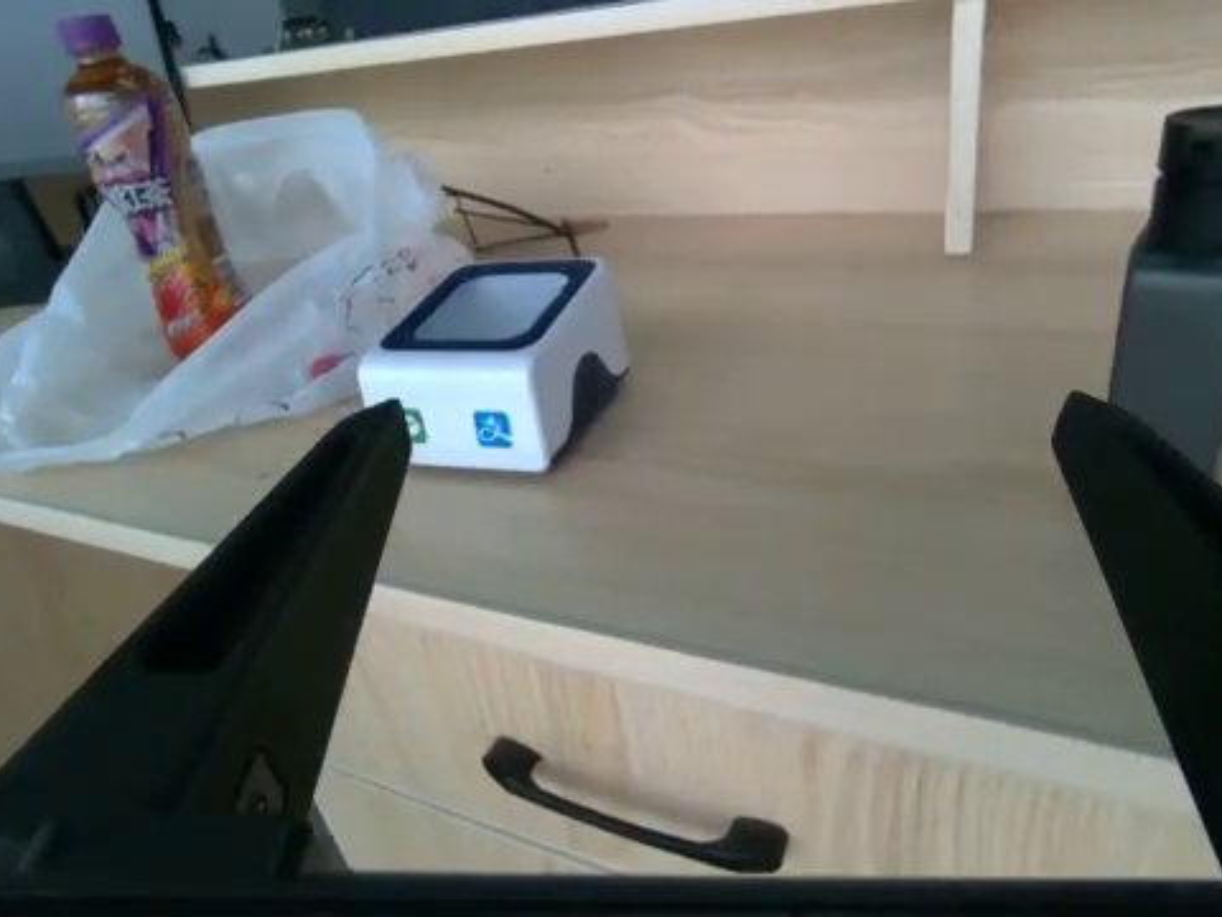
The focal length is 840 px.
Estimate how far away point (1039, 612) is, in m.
0.28
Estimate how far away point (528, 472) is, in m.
0.41
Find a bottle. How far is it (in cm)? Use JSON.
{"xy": [123, 103], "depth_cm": 52.9}
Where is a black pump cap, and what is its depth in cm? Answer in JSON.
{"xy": [1220, 138], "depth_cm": 24.5}
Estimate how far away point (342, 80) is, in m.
0.84
